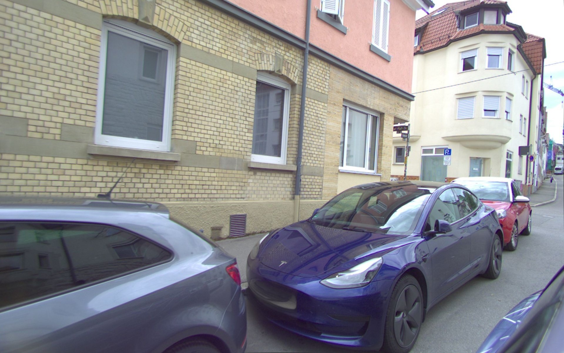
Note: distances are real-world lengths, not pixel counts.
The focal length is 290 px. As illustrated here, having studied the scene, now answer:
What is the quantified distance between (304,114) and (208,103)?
8.05ft

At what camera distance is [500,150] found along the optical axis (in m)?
19.6

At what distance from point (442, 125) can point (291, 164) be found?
1850 cm

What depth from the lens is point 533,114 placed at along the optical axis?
978 inches

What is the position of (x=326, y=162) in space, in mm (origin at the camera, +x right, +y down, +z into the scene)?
(1296, -274, 7798)

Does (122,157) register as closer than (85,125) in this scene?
No

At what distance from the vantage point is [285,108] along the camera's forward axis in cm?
713

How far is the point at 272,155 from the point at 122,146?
323 cm

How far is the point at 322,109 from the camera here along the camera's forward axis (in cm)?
763

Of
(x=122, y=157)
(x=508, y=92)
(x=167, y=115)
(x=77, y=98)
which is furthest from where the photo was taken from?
(x=508, y=92)

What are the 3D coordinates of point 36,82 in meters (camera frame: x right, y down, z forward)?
(-3.25, -1.17, 3.92)

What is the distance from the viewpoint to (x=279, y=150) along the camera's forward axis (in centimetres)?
718

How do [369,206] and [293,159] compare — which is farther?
[293,159]

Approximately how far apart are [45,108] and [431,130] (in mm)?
22976

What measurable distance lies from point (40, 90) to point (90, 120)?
655 mm

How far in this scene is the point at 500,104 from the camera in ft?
61.4

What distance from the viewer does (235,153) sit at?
5980 millimetres

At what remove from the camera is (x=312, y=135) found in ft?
24.3

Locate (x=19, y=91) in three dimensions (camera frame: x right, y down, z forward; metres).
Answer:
(-3.38, -1.03, 3.82)

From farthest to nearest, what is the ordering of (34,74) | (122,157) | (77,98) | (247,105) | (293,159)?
(293,159) > (247,105) > (122,157) > (77,98) > (34,74)

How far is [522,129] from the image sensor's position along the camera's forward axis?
22533 mm

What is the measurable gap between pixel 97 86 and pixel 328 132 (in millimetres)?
5305

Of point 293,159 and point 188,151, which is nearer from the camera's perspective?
point 188,151
